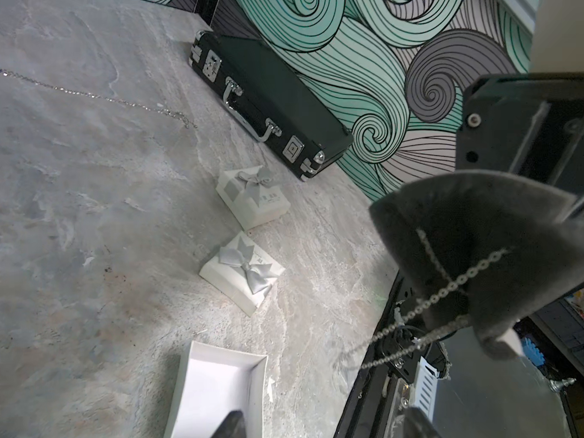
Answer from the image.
- Tell me whether the jaws would still fall short of the grey bow @ (236,258) once pushed 150 mm along their axis.
- yes
- Horizontal alignment with the grey bow @ (236,258) requires moving which way, left or right?
- left
